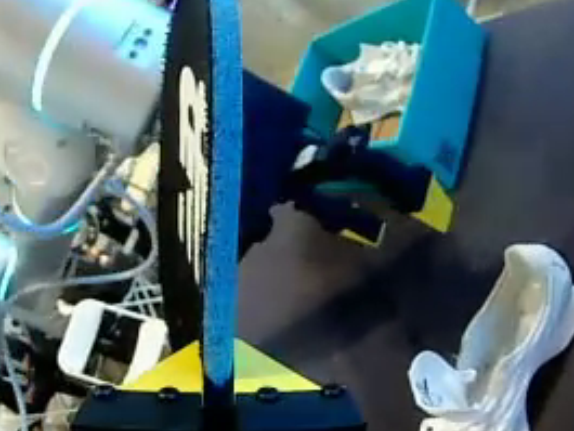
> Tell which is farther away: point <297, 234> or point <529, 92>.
Point <297, 234>.
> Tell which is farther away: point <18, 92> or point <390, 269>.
Point <390, 269>.
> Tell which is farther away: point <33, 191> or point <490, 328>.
Point <490, 328>.
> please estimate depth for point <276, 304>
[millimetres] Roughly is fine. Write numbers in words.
Eight hundred ninety-one millimetres.
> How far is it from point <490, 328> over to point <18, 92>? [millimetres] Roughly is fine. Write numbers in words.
Four hundred seventy-seven millimetres.
